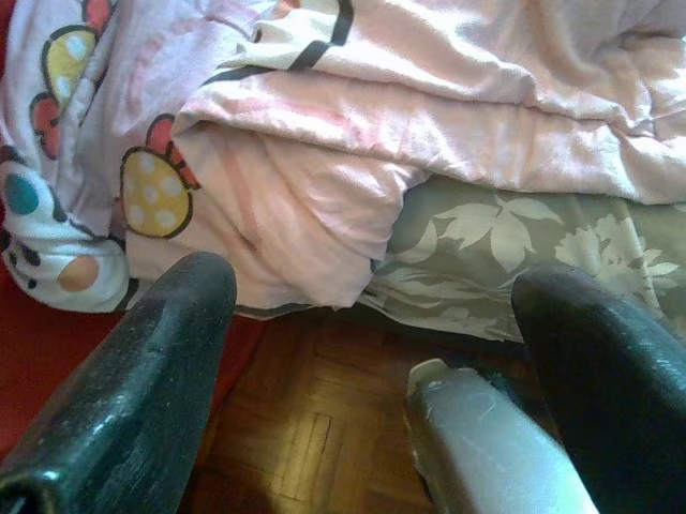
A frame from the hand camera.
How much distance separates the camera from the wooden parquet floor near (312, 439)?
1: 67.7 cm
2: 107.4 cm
1
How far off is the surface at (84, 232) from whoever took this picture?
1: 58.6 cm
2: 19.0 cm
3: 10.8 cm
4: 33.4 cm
4
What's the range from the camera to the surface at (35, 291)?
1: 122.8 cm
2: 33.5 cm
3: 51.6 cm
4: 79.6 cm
2
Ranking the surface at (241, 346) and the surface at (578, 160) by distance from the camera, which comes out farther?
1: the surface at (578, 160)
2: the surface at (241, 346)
2
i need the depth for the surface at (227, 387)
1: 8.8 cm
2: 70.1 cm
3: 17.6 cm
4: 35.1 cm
2
